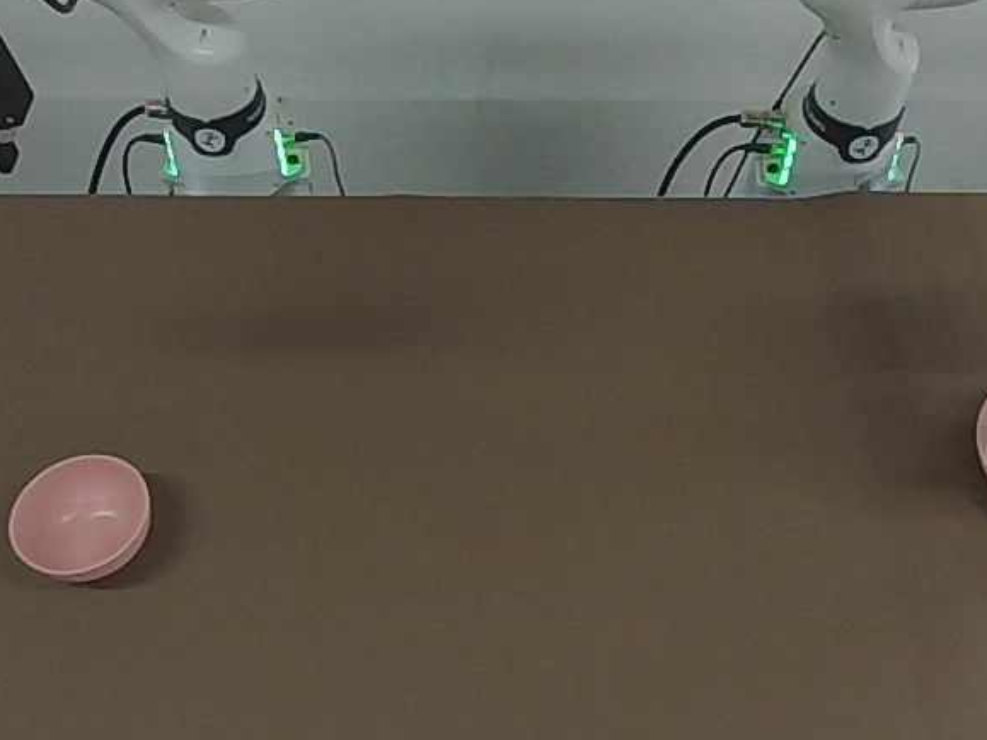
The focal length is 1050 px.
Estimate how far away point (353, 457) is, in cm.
102.7
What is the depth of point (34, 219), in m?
1.212
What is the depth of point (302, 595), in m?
0.940
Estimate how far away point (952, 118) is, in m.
1.967
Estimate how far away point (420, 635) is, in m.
0.920
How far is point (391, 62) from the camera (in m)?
1.851
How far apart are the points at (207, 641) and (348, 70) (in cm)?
122.5
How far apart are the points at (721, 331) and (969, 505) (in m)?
0.303
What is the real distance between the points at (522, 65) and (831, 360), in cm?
98.6
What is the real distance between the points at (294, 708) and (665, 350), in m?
0.519
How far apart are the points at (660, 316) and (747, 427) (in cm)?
16.3
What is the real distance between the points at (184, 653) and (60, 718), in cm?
10.9
